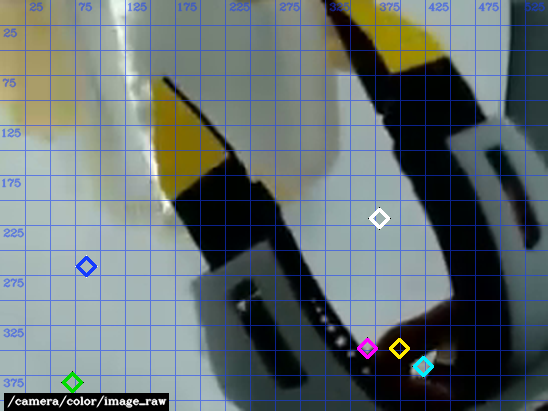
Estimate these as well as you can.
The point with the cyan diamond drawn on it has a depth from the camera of 52.4 centimeters.
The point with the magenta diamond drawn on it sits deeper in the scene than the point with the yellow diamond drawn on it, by 31.0 centimeters.
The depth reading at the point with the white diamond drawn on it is 32.9 centimeters.
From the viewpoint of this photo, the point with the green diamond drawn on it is 31.6 centimeters away.
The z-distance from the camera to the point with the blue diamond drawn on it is 25.8 centimeters.
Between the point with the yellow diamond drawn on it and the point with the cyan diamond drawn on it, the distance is 47.0 centimeters.
